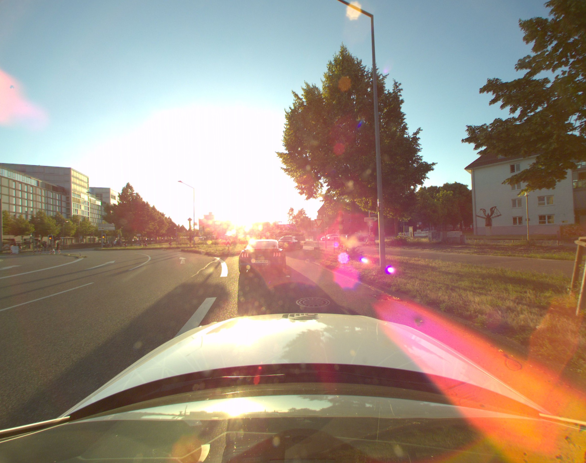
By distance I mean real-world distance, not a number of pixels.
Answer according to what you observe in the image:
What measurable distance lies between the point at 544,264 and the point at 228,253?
17.4 metres

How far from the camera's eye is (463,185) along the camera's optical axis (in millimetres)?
74007

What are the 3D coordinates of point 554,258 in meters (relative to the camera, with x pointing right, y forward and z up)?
(10.68, 9.09, -1.18)

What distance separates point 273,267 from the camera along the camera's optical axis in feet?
26.9

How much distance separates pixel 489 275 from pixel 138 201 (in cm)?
6332

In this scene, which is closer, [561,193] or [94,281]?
[94,281]

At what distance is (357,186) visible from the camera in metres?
10.1

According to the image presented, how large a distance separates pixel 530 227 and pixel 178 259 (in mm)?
46580

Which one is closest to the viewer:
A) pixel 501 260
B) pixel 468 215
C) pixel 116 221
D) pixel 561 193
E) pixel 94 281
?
pixel 94 281

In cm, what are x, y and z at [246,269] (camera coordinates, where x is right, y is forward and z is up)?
(-189, 818, -143)

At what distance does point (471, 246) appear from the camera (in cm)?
1657

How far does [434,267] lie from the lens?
834 cm

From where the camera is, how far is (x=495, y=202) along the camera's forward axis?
35.6 meters

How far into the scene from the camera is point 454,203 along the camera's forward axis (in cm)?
6759

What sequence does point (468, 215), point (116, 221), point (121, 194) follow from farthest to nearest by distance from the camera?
1. point (468, 215)
2. point (121, 194)
3. point (116, 221)

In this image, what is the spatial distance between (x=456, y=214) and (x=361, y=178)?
7194 centimetres

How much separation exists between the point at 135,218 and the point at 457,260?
203 ft

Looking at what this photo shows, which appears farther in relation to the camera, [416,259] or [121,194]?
[121,194]

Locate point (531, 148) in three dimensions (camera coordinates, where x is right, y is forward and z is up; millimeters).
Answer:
(4074, 3808, 1407)

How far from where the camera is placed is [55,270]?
10.7 m

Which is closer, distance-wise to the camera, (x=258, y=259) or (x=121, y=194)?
(x=258, y=259)

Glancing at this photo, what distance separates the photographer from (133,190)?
5360 centimetres

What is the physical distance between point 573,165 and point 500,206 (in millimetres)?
41744
